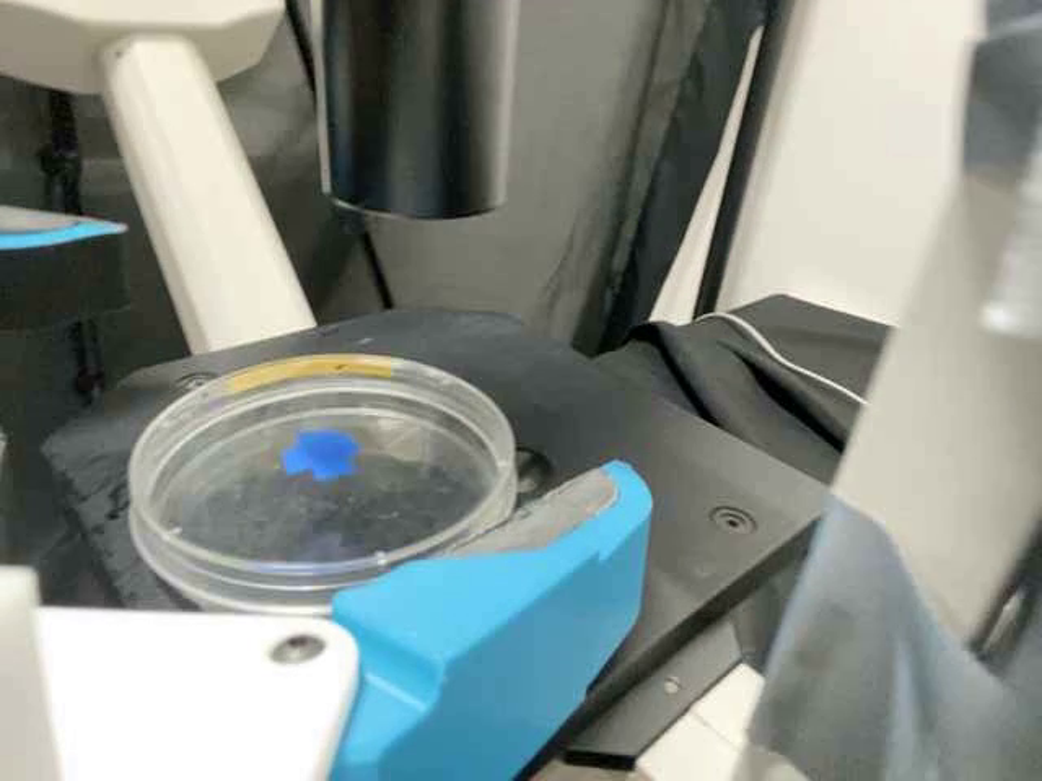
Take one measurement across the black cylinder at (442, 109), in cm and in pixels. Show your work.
Physical size: about 4.6 cm
Opposite edges: (321, 109), (510, 109)
Apparent size = 510 - 321 = 189 px
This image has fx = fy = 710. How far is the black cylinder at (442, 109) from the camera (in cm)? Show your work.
Distance = focal length * physical size / apparent size = 710 * 4.6 / 189 = 17.3 cm
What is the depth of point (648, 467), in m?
0.227
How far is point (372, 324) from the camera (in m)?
0.304
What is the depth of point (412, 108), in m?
0.164
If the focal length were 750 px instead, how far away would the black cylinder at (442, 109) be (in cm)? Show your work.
Distance = focal length * physical size / apparent size = 750 * 4.6 / 189 = 18.3 cm
